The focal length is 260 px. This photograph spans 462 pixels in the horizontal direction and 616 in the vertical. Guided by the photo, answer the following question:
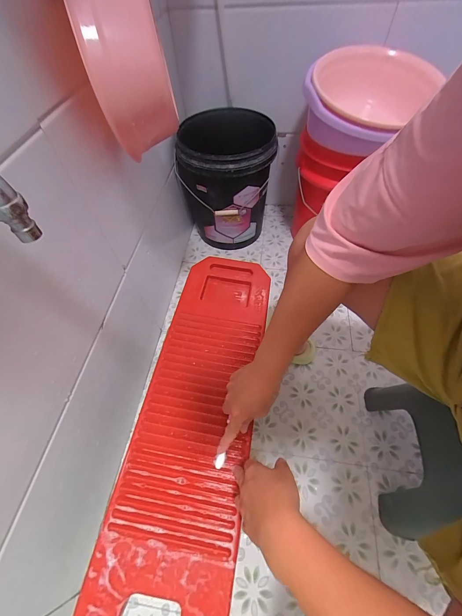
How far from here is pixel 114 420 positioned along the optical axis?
0.69m

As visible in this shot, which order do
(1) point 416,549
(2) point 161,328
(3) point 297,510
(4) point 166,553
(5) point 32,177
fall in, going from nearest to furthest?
(3) point 297,510, (4) point 166,553, (5) point 32,177, (1) point 416,549, (2) point 161,328

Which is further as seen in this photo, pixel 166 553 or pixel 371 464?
pixel 371 464

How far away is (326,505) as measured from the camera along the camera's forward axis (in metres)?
0.60

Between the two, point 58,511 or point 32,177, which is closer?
point 32,177

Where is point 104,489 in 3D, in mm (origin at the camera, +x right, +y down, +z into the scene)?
(-307, 441, 638)

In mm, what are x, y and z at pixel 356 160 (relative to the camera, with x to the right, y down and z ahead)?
(329, -385, 684)

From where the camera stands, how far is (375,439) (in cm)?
67.3

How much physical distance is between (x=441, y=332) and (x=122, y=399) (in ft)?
2.38

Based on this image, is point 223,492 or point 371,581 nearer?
point 371,581

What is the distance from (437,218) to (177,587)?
531 mm

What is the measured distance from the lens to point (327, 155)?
717 mm

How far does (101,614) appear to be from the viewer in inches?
13.20

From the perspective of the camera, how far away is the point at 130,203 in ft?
2.87

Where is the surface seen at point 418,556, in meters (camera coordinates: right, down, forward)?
(0.397, 0.526, 0.554)

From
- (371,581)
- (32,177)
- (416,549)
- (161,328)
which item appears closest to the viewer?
(371,581)

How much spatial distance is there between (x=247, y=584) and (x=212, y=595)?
0.907 feet

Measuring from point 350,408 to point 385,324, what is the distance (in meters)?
0.41

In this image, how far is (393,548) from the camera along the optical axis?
1.828 ft

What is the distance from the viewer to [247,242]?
106.2 cm

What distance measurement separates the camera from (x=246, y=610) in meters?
0.52

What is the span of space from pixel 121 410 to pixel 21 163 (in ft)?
1.93

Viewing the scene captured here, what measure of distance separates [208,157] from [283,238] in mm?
461
